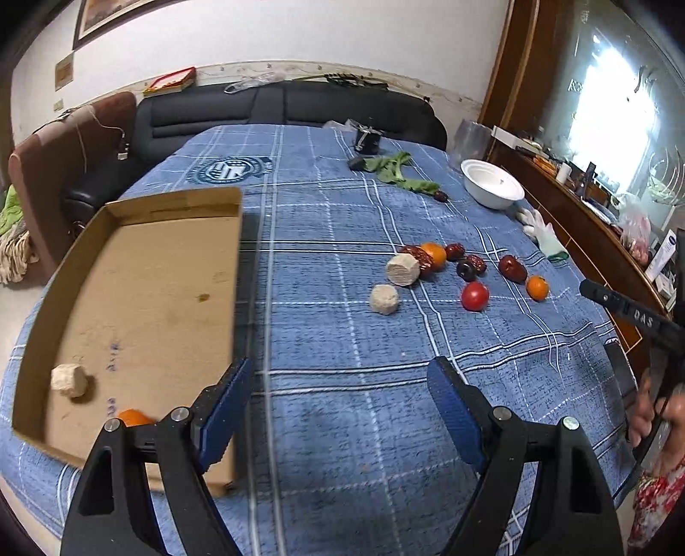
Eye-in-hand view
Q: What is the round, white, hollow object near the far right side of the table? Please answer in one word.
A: Bowl
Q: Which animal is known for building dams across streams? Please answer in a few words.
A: The beaver
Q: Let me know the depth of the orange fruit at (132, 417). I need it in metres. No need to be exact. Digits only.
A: 0.11
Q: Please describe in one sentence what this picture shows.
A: Two dark gripper fingers extend over a table covered with a blue patterned cloth, on which there are an open cardboard box, small fruits, pale chunks, green leaves and a white bowl, with a black sofa behind it.
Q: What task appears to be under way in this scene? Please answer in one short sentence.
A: Small food items appear to be being picked up and placed into a cardboard box.
